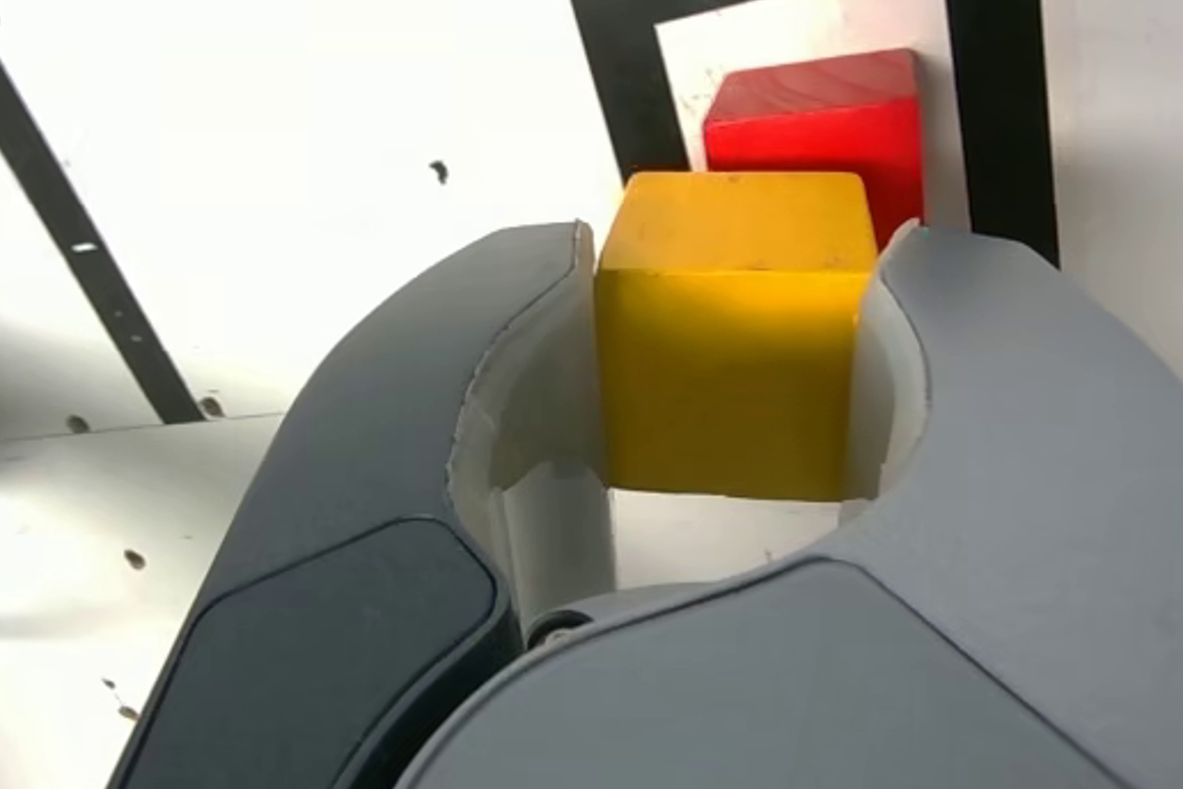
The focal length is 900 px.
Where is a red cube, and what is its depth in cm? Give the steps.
Location: (833, 113)
Opposite edges: (708, 161), (920, 145)
Size in pixels = √((920 - 708)² + (161 - 145)²) = 213 px
Physical size ≈ 3.9 cm
Distance = focal length · physical size / size in pixels = 900 · 3.9 / 213 = 16.5 cm
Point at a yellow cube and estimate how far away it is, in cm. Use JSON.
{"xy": [730, 278], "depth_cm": 11.7}
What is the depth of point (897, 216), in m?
0.170
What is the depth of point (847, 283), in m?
0.114
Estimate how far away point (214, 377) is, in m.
0.297
